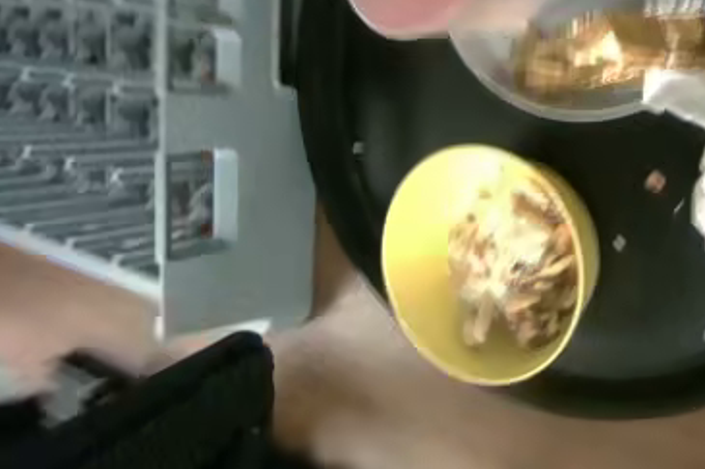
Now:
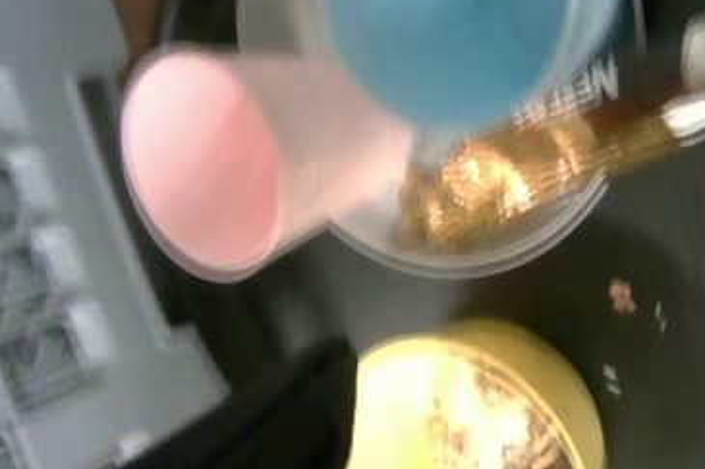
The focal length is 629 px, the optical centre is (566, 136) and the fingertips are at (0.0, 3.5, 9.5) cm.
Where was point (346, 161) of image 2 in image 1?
out of view
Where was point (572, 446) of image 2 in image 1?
[581, 270]
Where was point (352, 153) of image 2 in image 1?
out of view
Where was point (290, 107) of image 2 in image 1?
out of view
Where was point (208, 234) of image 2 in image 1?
[378, 3]
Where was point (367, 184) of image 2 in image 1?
[495, 21]
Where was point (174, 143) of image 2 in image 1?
out of view
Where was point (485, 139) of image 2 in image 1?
[610, 17]
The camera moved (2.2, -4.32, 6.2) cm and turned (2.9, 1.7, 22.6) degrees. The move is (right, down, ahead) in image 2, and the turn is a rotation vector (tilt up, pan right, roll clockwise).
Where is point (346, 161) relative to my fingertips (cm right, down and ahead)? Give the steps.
In image 1: out of view, so can't triangulate
Depth ≈ 22.7 cm
Right of the camera = (x − centre x) × depth ÷ focal length = (346 − 566) × 22.7 ÷ 629 = -7.9 cm
Down from the camera = (y − centre y) × depth ÷ focal length = (161 − 136) × 22.7 ÷ 629 = 0.9 cm
Offset = (right, down, depth) − fingertips = (-7.9, 0.9, 22.7) − (0.0, 3.5, 9.5) = (-7.9, -2.6, 13.2) cm
If I closed now, would that point be between the fingertips? no
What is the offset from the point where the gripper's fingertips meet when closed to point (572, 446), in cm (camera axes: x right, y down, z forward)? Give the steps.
In image 1: (581, 270)
Lens distortion: small
With the camera's turn undone = (581, 270) rotated by (-2.9, -1.7, -22.6) degrees = (620, 290)
Parallax in y = 290 − 446 = -156 px
Pixels from centre = 290 − 136 = 154 px
Depth = (focal length × move down − pixels from centre × move ahead) ÷ parallax = (629 × (-4.32) − 154 × 6.2) ÷ (-156) = (-2717.28 − 954.8) ÷ (-156) = -3672.08 ÷ (-156) = 23.5 cm
Right of the camera = (x − centre x) × depth ÷ focal length = (572 − 566) × 23.5 ÷ 629 = 0.2 cm
Down from the camera = (y − centre y) × depth ÷ focal length = (446 − 136) × 23.5 ÷ 629 = 11.6 cm
Offset = (right, down, depth) − fingertips = (0.2, 11.6, 23.5) − (0.0, 3.5, 9.5) = (0.2, 8.1, 14.0) cm
If I closed now, would that point be between the fingertips? no
